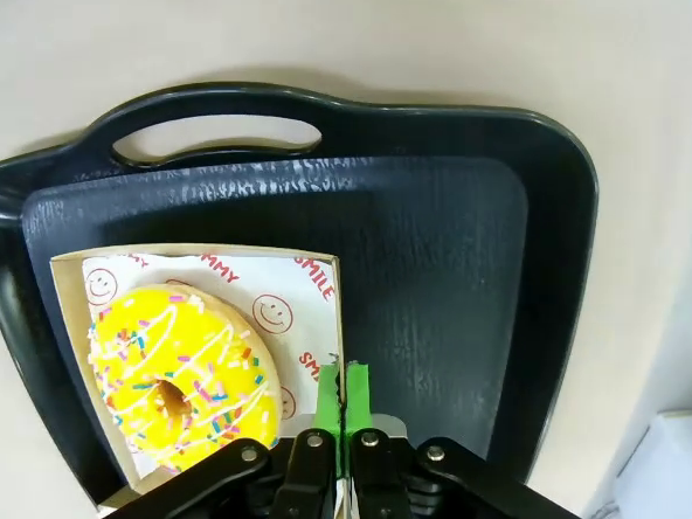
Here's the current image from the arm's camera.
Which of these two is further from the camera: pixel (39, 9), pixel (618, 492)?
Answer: pixel (618, 492)
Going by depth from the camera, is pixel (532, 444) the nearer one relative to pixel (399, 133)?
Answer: no
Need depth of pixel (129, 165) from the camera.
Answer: 16.1 cm
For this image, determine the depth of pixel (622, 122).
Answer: 15.1 cm
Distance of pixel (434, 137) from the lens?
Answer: 14.7 cm
